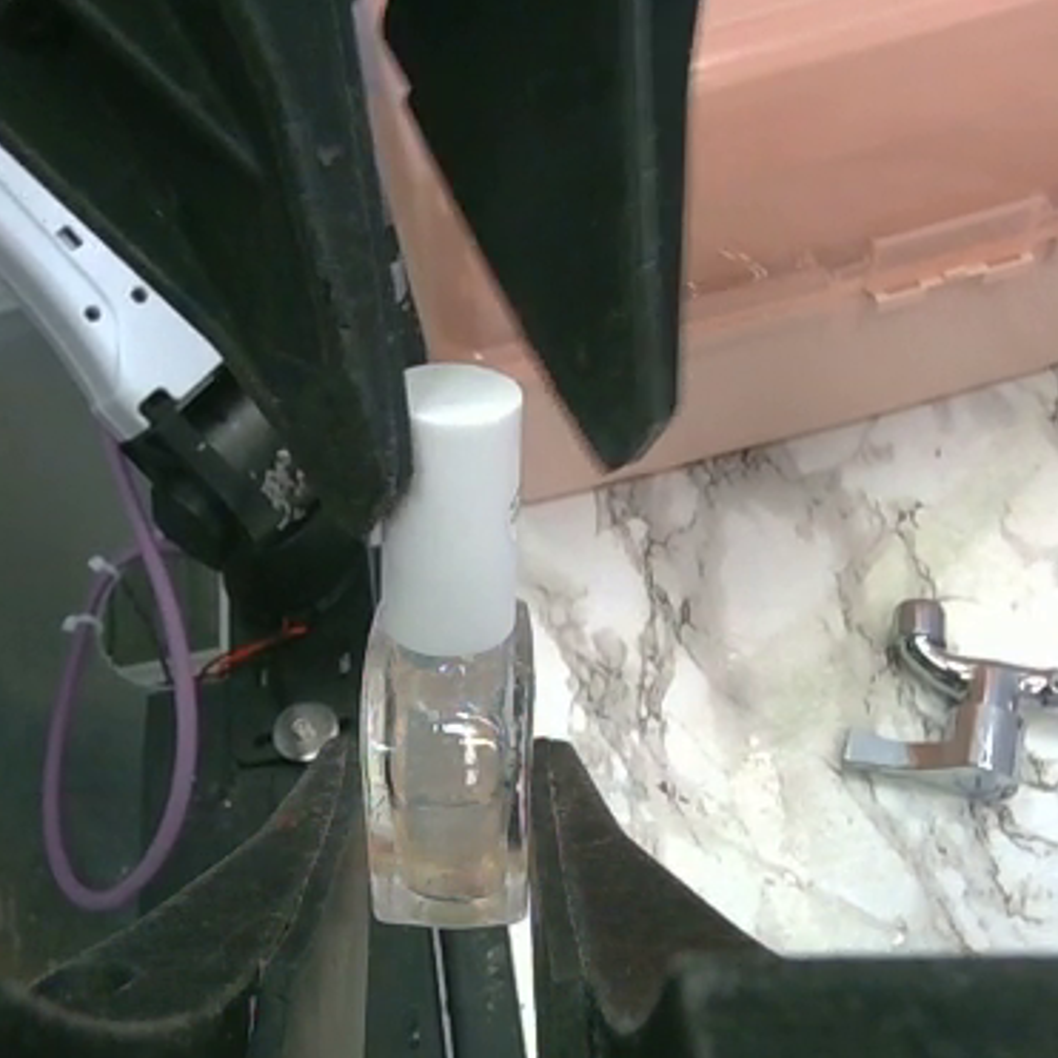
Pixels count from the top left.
Q1. Which of the two, the polish bottle seen at x=446, y=697 or the white cap seen at x=452, y=540, is bigger when measured along its longest axis?
A1. the polish bottle

Q2. Find the distance between the polish bottle seen at x=446, y=697 and the camera.
A2. 13.0 centimetres

Q3. If I drew a straight line from the white cap seen at x=452, y=540 to the polish bottle seen at x=446, y=697, how long would it be?
A3. 1.9 centimetres

Q4. Please work out how wide the white cap seen at x=452, y=540 is.
A4. 1.3 centimetres

Q5. Edge to edge, how wide is the polish bottle seen at x=446, y=697?
A5. 1.9 centimetres

